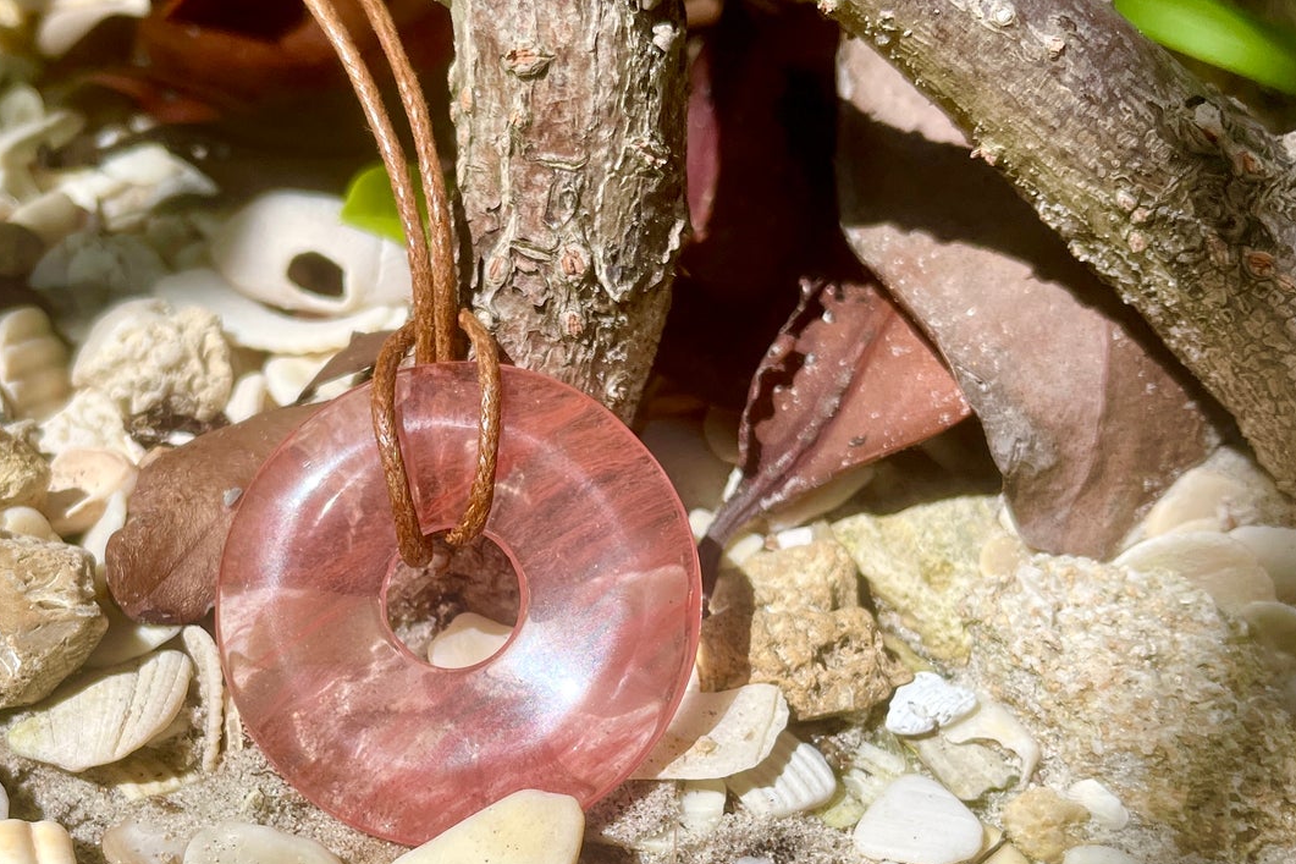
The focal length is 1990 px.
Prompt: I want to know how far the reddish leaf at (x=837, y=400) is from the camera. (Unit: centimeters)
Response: 18.4 cm

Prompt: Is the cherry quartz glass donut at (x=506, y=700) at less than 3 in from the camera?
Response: no

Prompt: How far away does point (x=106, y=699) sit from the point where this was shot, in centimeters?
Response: 17.7 cm

